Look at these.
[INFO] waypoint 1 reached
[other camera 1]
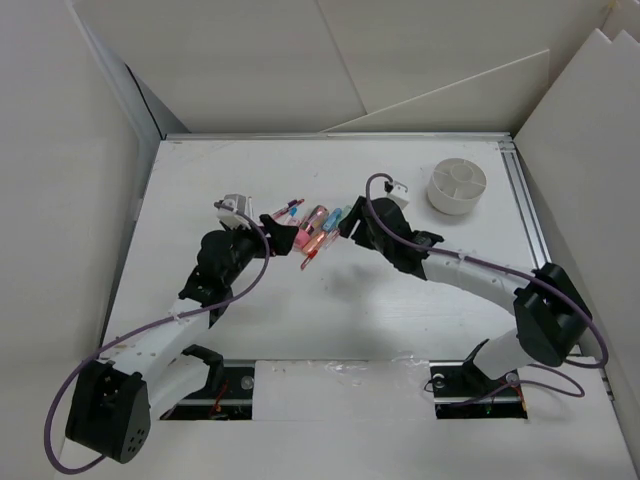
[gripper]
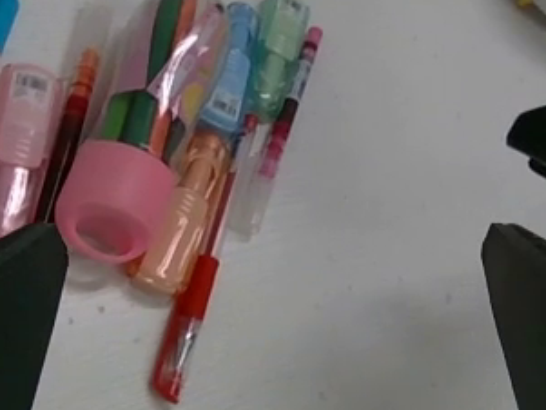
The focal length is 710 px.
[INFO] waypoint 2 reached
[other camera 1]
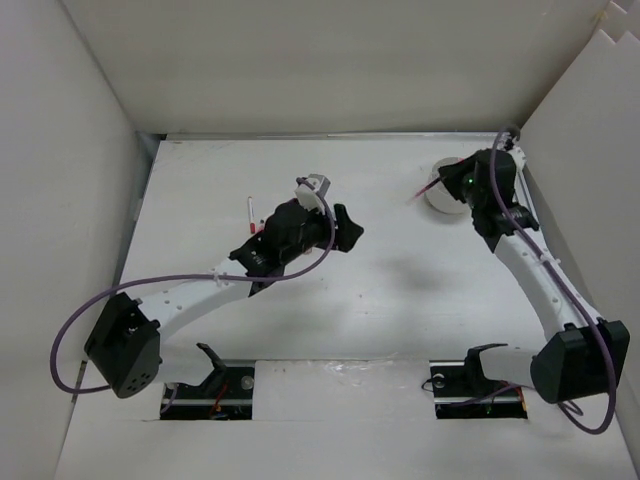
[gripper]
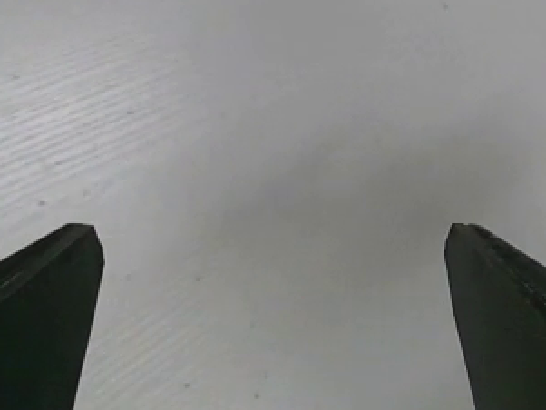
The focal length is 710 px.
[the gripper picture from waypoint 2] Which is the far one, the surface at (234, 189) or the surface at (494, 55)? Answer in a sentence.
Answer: Out of the surface at (234, 189) and the surface at (494, 55), the one further from the camera is the surface at (494, 55).
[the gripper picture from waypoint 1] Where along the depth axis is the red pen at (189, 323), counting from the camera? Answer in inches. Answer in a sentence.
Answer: The red pen at (189, 323) sits 12.2 inches from the camera.
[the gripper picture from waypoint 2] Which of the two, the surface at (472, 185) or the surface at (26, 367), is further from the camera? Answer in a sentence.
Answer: Of the surface at (472, 185) and the surface at (26, 367), the camera is farther from the surface at (472, 185).
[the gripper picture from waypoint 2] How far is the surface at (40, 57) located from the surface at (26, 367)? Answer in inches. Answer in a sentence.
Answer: The surface at (26, 367) lies at a distance from the surface at (40, 57) of about 10.5 inches.
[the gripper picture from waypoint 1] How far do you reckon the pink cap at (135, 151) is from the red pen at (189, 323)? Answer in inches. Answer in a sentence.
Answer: As the crow flies, the pink cap at (135, 151) to the red pen at (189, 323) is 3.1 inches.
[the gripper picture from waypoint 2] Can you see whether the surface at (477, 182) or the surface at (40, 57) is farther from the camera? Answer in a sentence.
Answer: Of the surface at (477, 182) and the surface at (40, 57), the one farther from the camera is the surface at (477, 182).
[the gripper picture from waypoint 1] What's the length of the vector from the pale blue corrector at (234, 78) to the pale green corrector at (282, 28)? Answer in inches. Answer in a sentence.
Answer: The real-world distance between the pale blue corrector at (234, 78) and the pale green corrector at (282, 28) is approximately 2.0 inches.
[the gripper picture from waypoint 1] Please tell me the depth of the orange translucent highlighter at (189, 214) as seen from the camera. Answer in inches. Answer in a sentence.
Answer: The photo places the orange translucent highlighter at (189, 214) at a depth of 12.6 inches.
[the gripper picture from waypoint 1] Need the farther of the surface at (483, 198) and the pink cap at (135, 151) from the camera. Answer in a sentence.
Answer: Of the surface at (483, 198) and the pink cap at (135, 151), the more distant from the viewpoint is the surface at (483, 198).
